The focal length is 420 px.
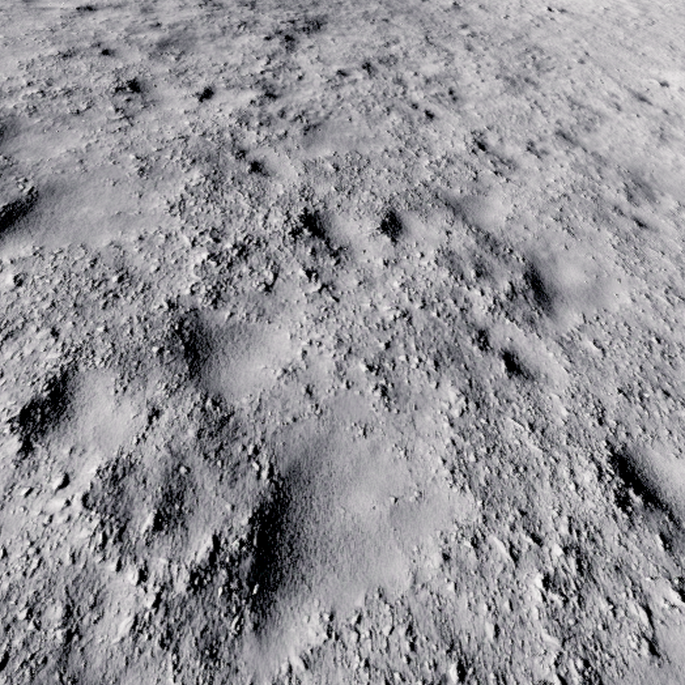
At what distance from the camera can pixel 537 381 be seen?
13.7ft

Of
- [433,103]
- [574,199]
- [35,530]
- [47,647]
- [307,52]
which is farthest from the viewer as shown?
[307,52]

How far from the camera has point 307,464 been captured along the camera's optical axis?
3256 millimetres

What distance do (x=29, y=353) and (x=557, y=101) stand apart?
11.1m

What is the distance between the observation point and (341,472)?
3274 millimetres

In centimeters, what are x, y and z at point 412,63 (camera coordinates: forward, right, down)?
(965, 165, -662)

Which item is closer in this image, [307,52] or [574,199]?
[574,199]

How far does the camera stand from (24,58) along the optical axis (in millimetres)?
6258

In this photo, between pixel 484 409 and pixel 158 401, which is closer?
pixel 158 401

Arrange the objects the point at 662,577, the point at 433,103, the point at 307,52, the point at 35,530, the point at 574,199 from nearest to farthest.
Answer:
the point at 35,530
the point at 662,577
the point at 574,199
the point at 433,103
the point at 307,52

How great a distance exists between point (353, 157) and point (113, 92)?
3780 millimetres

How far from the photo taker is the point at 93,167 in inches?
194

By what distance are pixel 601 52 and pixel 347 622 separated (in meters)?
16.4

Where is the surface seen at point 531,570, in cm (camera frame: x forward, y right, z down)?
(313, 137, 165)

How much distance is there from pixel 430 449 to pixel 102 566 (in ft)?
8.05

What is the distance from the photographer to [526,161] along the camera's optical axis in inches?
282

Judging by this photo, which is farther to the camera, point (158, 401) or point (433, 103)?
point (433, 103)

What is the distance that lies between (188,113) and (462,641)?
23.4 feet

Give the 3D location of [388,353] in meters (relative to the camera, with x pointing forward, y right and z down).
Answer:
(4.05, 0.44, 0.10)

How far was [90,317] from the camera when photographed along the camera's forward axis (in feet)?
12.0

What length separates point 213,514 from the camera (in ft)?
9.58

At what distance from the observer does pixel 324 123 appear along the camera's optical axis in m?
6.82

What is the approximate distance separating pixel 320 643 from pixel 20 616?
173 centimetres
